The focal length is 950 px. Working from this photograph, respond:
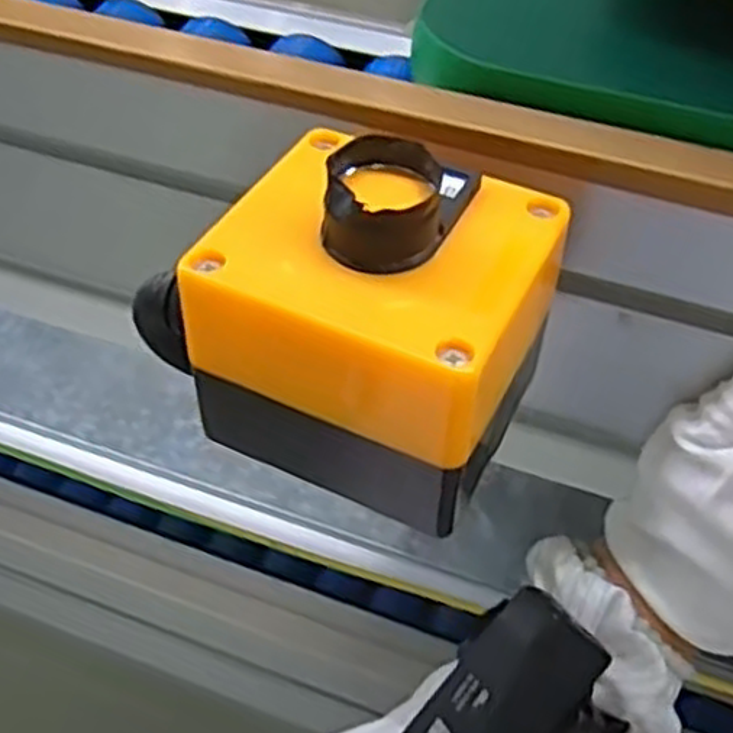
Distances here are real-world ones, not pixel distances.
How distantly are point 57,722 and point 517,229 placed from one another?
0.960 m

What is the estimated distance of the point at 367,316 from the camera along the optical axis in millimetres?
221

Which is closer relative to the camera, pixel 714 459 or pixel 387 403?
pixel 387 403

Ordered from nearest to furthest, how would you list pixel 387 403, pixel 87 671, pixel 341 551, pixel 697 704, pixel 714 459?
pixel 387 403, pixel 714 459, pixel 697 704, pixel 341 551, pixel 87 671

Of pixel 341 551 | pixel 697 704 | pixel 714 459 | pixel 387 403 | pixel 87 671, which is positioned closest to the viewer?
pixel 387 403

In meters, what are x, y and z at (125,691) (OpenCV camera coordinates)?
(-0.261, 0.350, 1.044)

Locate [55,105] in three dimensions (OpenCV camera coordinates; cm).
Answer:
(-46.4, -39.1, 139.6)

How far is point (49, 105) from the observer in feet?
4.630

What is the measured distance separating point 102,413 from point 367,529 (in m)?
0.227

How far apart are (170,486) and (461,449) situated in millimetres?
464

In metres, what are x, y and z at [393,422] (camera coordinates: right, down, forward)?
(0.006, 0.013, 0.230)

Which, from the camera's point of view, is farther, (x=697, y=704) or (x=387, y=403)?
(x=697, y=704)

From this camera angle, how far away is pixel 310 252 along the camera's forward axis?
0.762 feet

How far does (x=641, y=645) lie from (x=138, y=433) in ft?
1.529

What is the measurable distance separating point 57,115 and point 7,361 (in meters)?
0.778

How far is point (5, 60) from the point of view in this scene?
1324mm

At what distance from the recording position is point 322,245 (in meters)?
0.232

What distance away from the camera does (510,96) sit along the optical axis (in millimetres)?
301

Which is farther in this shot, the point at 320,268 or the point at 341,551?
the point at 341,551

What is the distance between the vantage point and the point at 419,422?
224mm

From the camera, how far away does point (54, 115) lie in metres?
1.408

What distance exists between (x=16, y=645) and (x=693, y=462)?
917 mm

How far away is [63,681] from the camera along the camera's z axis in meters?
1.035
